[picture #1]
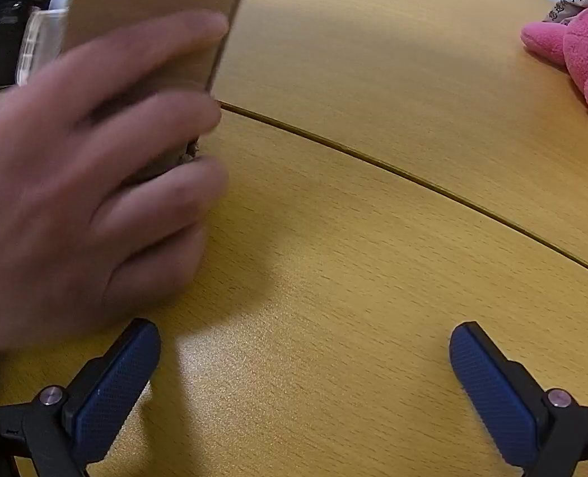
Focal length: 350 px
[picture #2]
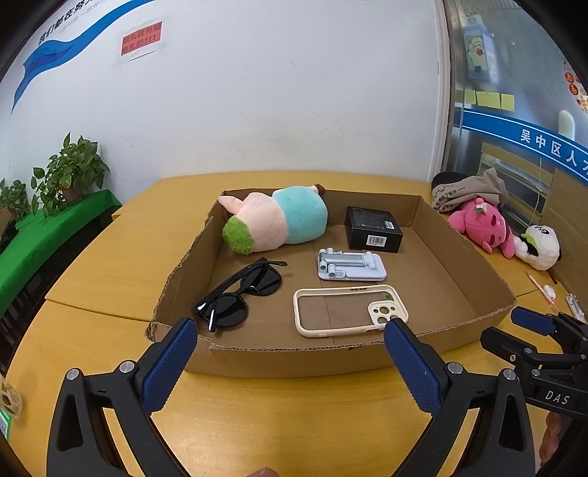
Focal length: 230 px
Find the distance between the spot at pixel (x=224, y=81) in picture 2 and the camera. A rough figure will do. 69 cm
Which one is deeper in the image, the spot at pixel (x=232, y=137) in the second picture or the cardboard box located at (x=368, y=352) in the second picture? the spot at pixel (x=232, y=137) in the second picture
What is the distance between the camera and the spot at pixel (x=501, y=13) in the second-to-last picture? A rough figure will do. 33 cm
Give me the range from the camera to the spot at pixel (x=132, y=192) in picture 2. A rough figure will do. 91 cm
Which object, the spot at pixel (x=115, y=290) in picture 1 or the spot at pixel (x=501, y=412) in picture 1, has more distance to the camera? the spot at pixel (x=115, y=290) in picture 1
